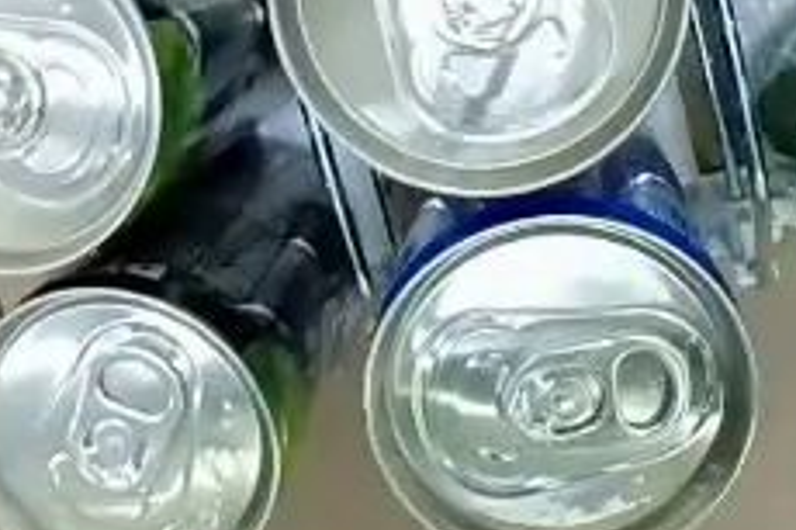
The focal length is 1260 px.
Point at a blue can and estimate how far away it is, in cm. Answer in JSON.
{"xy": [562, 368], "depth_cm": 15.9}
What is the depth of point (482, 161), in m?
0.152
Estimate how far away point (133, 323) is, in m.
0.179
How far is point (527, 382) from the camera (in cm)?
16.0
